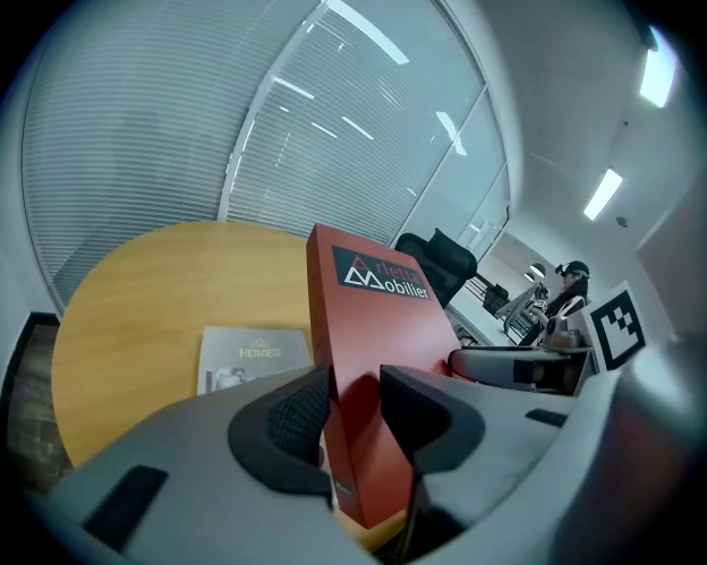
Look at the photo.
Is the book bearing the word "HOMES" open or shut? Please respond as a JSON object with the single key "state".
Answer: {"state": "shut"}
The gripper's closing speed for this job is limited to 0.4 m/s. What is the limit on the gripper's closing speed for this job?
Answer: 0.4 m/s
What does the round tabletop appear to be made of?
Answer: The round tabletop appears to be made of wood or a wood-effect laminate.
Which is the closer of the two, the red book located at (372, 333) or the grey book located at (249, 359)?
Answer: Closer: the red book
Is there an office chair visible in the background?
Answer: Yes, there is.
